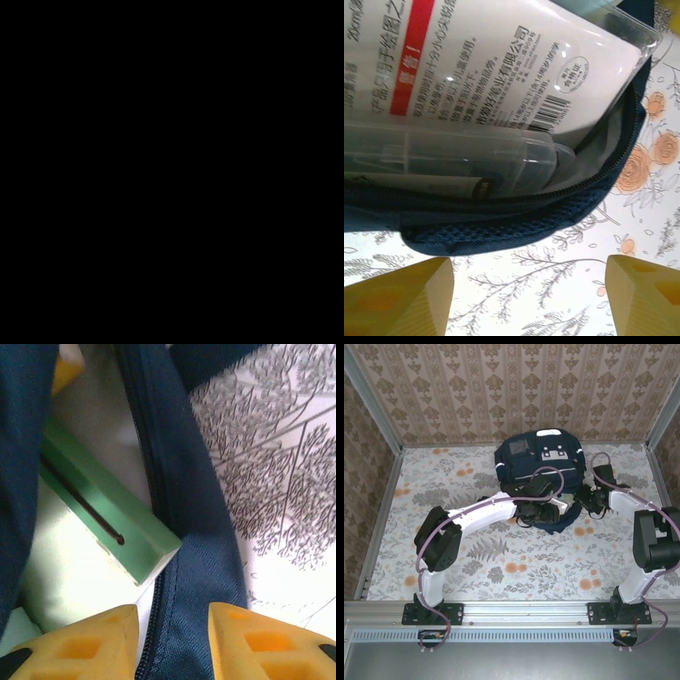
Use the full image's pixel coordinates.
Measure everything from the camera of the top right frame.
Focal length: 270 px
Question: Does the surface at 411,303 appear closer to the camera than the surface at 590,315 in this picture? Answer in JSON.
Answer: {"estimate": true}

Question: Give me the range from the camera to the surface at 373,226. Use inches. Roughly is fine. Answer in JSON.
Answer: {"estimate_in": 4}

Question: Of the surface at 616,290 and the surface at 660,191, which has the smaller depth? Answer in JSON.
Answer: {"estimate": "surface at 616,290"}

Question: What is the direct line distance between the surface at 373,226 and the surface at 616,290? Use inches. Roughly is fine. Answer in JSON.
Answer: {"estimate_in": 3}

Question: Let me check the distance from the surface at 448,218 to the surface at 671,232. Use inches. Roughly is fine. Answer in JSON.
Answer: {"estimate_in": 9}

